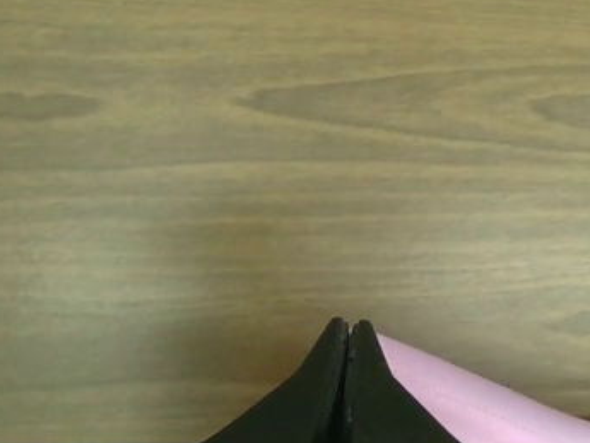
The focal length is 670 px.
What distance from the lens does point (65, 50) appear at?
0.258 meters

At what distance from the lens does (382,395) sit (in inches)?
3.77

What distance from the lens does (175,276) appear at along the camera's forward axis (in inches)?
10.13

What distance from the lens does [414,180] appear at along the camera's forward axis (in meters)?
0.269

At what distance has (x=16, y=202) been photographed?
253 millimetres

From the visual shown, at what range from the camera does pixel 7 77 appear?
255 millimetres

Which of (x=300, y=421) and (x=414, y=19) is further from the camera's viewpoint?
(x=414, y=19)

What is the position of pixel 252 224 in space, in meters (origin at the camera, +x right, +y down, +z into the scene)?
(-0.016, 0.002, 0.261)

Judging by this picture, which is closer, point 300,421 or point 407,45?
point 300,421

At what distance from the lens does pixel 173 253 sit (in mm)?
258

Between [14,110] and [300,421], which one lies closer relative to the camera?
[300,421]

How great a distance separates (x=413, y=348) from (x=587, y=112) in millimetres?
127

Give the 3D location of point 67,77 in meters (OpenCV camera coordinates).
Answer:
(-0.082, -0.052, 0.257)

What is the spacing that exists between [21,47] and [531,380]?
0.774 feet

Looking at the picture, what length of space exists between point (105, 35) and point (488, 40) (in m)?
0.151

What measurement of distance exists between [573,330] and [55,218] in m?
0.211

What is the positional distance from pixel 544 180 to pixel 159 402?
0.587ft

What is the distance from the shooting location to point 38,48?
257 millimetres

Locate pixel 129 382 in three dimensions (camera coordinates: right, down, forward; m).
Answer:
(-0.060, 0.059, 0.253)

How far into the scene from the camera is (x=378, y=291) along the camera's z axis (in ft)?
0.869

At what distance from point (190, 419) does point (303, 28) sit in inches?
6.18
